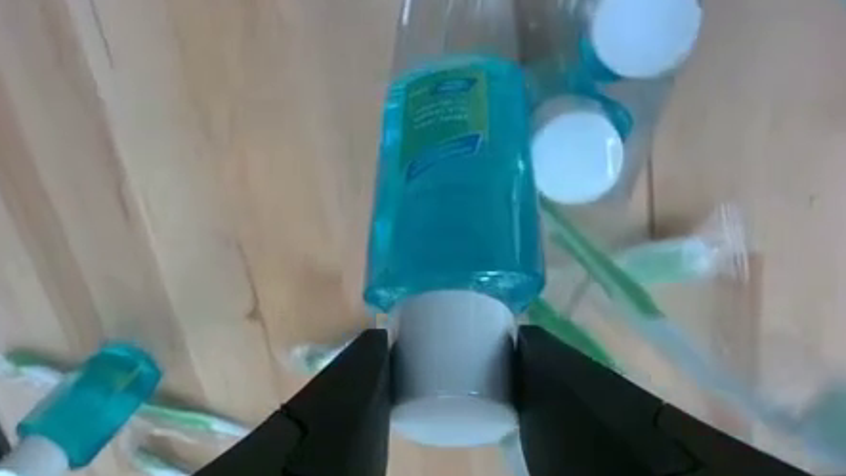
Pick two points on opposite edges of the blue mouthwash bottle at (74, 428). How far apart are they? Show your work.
Real span ≈ 3.5 cm
Endpoints: (44, 398), (98, 452)
Apparent span = √((98 − 44)² + (452 − 398)²) = 76 px
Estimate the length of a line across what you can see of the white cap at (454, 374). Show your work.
Real span ≈ 2.6 cm
Endpoints: (454, 291), (454, 446)
Apparent span = 446 − 291 = 155 px
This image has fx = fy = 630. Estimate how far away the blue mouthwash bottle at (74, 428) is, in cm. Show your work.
Distance = focal length × real span ÷ apparent span = 630 × 3.5 ÷ 76 = 29.0 cm
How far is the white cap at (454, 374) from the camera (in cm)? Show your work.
Distance = focal length × real span ÷ apparent span = 630 × 2.6 ÷ 155 = 10.6 cm
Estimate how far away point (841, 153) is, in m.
0.22
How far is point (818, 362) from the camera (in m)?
0.26
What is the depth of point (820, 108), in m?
0.22
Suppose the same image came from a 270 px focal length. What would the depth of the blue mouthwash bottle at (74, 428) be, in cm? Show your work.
Distance = focal length × real span ÷ apparent span = 270 × 3.5 ÷ 76 = 12.4 cm
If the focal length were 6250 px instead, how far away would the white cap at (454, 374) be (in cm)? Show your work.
Distance = focal length × real span ÷ apparent span = 6250 × 2.6 ÷ 155 = 104.8 cm
